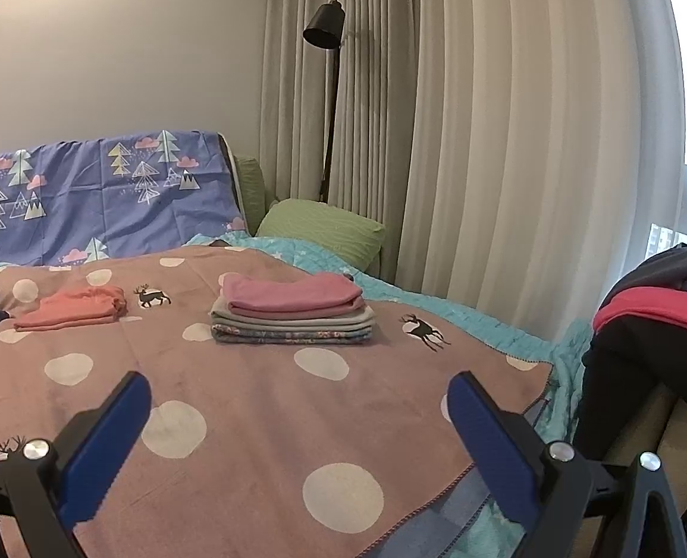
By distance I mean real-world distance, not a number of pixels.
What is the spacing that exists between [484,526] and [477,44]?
111.1 centimetres

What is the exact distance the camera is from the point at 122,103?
1.199 m

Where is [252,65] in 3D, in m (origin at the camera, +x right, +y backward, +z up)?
(-0.422, -1.545, 1.058)

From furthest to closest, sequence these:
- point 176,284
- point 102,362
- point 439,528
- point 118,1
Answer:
point 118,1 > point 176,284 > point 102,362 > point 439,528

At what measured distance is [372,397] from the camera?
407 mm

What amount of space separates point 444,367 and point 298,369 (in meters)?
0.208

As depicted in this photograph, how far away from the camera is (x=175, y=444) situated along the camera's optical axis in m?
0.298

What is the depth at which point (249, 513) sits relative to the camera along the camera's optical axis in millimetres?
246

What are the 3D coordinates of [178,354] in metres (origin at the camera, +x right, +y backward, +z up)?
(-0.207, -0.426, -0.098)

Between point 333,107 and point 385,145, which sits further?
point 333,107

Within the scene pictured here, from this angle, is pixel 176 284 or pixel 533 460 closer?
pixel 533 460

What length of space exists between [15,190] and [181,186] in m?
0.645

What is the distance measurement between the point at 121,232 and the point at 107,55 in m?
0.812

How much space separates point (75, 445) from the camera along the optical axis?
0.062 metres

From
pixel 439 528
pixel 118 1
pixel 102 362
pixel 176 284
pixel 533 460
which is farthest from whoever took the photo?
pixel 118 1

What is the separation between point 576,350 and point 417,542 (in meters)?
0.410

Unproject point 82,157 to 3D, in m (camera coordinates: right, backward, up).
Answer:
(-0.926, -1.020, 0.439)

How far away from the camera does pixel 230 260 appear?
93.2 cm

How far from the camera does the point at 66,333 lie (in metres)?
0.440

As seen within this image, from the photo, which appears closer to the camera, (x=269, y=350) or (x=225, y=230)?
(x=269, y=350)

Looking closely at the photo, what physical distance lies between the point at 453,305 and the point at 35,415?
73.5cm

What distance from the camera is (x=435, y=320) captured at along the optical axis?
0.634 metres

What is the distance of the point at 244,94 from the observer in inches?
62.00
